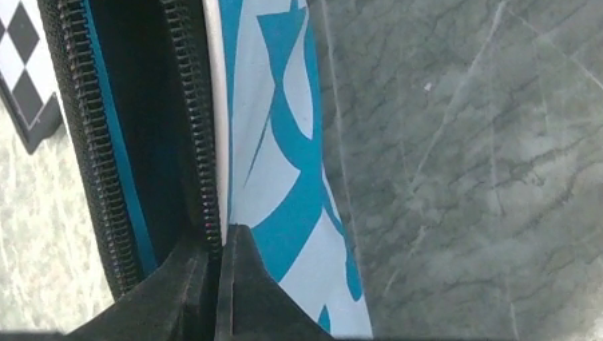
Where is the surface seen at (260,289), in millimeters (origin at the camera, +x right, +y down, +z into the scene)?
(-7, 20, 97)

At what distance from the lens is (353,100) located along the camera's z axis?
29.0 cm

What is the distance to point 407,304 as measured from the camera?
0.980 ft

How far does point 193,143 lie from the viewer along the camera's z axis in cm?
11.6

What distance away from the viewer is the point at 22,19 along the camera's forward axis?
16.31 inches

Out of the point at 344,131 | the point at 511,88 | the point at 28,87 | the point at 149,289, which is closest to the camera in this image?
the point at 149,289

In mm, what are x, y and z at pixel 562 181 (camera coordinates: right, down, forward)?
(103, 4, 243)

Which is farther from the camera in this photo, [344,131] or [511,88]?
[344,131]

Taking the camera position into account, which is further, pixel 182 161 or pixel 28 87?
pixel 28 87

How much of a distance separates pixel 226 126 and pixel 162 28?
2.3 cm

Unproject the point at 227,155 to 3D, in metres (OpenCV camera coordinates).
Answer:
(-0.016, -0.003, 0.119)

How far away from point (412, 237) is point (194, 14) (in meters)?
0.203

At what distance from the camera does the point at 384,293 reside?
305 millimetres

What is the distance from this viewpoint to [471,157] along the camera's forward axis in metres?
0.262

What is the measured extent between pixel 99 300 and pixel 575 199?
0.377 metres

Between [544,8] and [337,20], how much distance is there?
93 mm

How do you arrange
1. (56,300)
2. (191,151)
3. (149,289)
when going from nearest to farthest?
1. (149,289)
2. (191,151)
3. (56,300)

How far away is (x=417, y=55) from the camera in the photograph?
26.5 cm

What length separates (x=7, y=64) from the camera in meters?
0.442

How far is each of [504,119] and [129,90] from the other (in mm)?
180

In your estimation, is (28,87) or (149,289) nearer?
(149,289)

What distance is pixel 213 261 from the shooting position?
0.115m
